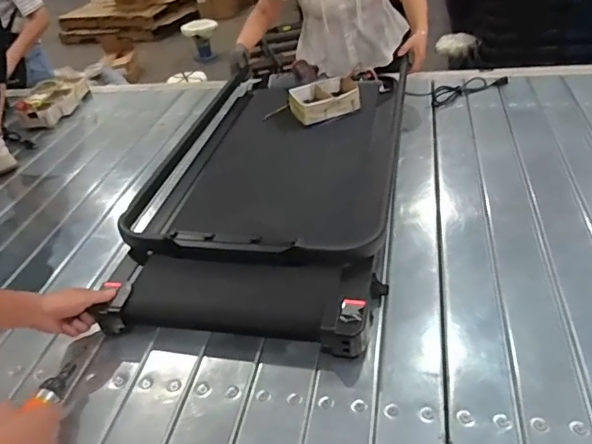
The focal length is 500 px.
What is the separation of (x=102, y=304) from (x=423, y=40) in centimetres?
122.3

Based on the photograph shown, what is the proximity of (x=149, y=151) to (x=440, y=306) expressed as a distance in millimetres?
1120

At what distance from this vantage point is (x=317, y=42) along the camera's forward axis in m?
1.915

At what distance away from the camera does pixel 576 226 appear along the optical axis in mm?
1045

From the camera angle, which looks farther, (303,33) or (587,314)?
(303,33)

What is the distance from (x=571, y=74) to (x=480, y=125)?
47.5cm

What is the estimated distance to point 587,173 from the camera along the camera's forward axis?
3.914 ft

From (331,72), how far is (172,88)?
2.164 ft

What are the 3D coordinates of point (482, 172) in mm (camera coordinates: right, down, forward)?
(467, -124, 1256)

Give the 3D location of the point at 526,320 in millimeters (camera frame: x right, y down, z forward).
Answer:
(401, 170, 870)

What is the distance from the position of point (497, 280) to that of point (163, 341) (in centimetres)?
63.4

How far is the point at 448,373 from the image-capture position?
79.2 cm

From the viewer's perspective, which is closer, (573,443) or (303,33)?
(573,443)

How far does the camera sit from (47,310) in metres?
0.859

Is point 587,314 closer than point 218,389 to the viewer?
No

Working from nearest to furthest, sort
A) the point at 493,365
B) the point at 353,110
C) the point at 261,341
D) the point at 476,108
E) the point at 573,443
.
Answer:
the point at 573,443 < the point at 493,365 < the point at 261,341 < the point at 353,110 < the point at 476,108

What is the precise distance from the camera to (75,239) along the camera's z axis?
1.247 meters

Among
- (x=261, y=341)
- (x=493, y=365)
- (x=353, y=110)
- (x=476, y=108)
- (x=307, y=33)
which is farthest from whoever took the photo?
(x=307, y=33)

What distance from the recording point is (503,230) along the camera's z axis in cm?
107.0

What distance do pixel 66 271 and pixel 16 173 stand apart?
0.642m

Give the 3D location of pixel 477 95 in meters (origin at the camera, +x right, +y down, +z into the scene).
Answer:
(0.591, -0.412, 1.638)

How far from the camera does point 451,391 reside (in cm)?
76.3

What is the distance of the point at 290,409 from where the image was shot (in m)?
0.761
